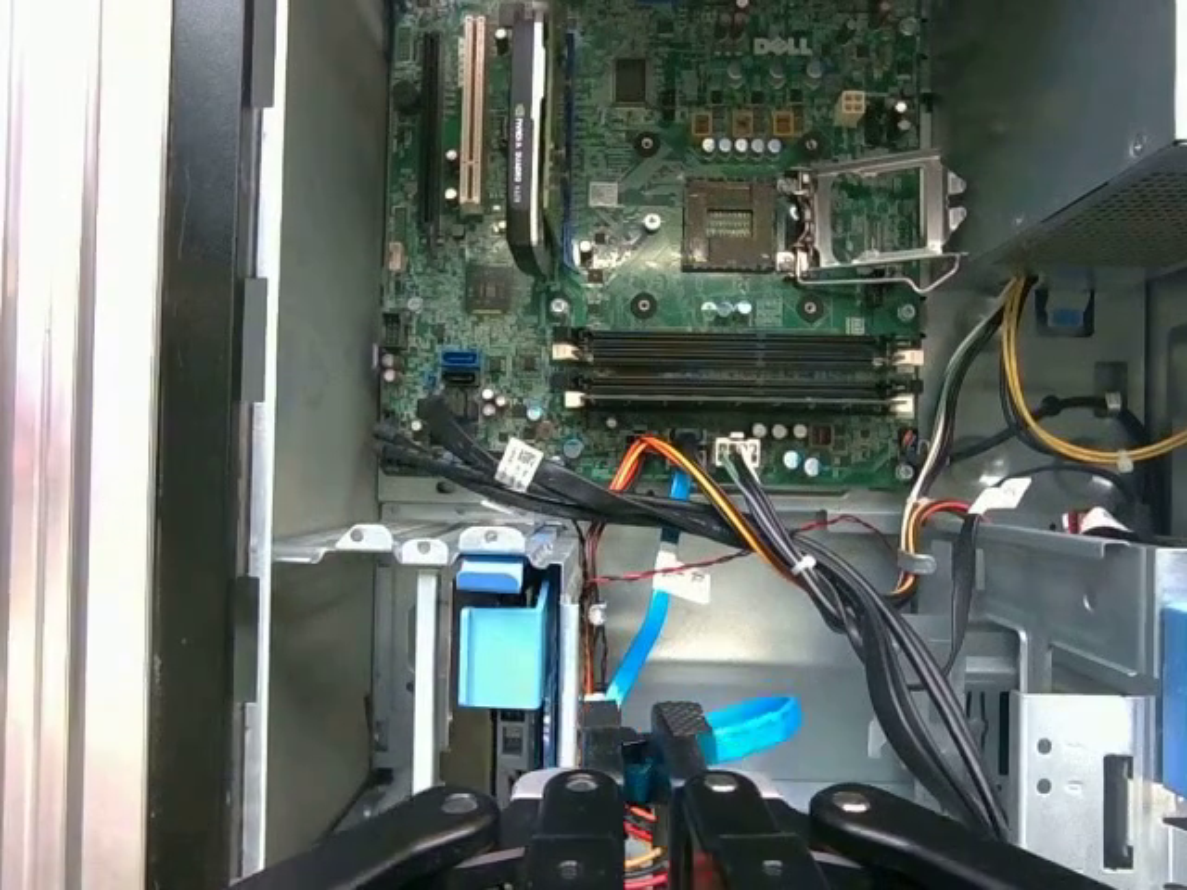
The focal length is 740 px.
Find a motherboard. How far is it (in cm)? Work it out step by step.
Position in the image: (603, 221)
Endpoints: (388, 231), (911, 246)
Apparent size = √((911 − 388)² + (246 − 231)²) = 523 px
True size ≈ 23.7 cm
Depth = focal length × true size / apparent size = 740 × 23.7 / 523 = 33.5 cm
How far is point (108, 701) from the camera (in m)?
0.359
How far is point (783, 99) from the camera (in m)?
0.333
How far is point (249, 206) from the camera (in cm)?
18.5
